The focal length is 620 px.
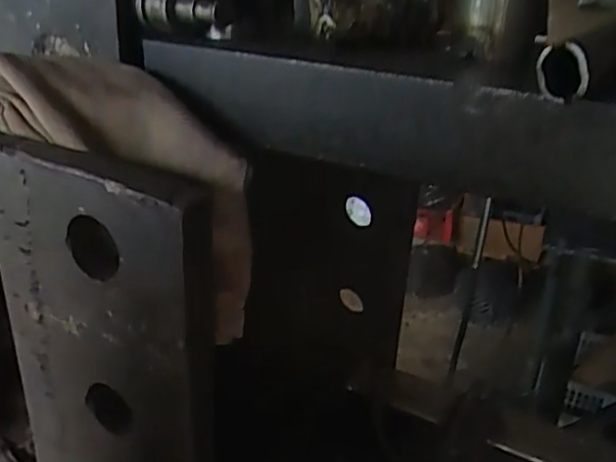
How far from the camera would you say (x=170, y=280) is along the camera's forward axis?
0.262 meters

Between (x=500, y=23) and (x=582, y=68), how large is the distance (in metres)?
0.098

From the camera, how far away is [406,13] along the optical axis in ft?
1.139

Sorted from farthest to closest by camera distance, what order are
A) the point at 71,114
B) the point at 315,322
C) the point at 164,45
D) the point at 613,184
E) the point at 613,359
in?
the point at 613,359 → the point at 315,322 → the point at 164,45 → the point at 71,114 → the point at 613,184

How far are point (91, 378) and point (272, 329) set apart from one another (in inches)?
12.09

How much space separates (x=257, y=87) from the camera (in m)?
0.305

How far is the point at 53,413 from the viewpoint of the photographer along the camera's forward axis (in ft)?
1.159

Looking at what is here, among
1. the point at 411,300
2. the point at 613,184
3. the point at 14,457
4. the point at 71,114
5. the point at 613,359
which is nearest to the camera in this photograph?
the point at 613,184

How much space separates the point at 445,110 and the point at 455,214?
2374mm

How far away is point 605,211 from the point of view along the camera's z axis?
0.800ft

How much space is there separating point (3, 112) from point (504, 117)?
23.1 cm

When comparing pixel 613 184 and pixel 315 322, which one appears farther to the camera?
pixel 315 322

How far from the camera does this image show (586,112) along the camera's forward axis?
23.5cm

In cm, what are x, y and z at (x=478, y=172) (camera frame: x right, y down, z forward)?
(7.4, -2.5, 27.0)

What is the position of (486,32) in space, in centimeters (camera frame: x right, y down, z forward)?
(8.8, -9.8, 30.7)

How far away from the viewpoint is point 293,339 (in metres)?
0.618

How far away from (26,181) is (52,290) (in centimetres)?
5.6

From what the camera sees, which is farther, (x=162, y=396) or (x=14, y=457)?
(x=14, y=457)

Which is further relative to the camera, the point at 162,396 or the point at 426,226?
the point at 426,226

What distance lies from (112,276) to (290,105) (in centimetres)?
11.7

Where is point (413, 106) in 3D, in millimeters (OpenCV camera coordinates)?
(46, -54, 270)

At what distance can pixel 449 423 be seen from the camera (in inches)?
20.72

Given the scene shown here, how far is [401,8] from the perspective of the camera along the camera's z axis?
1.123 ft
